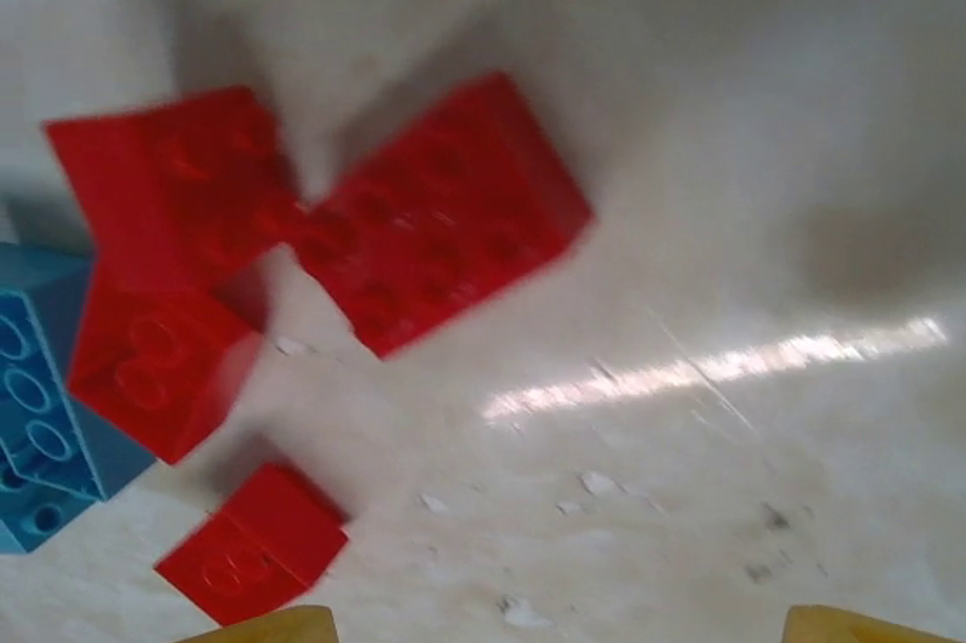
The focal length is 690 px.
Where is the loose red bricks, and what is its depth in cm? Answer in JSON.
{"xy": [435, 209], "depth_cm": 11.4}
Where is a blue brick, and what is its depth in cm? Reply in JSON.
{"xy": [44, 426], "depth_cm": 17.8}
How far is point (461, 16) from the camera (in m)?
0.117
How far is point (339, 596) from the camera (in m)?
0.217
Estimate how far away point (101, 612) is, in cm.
27.3
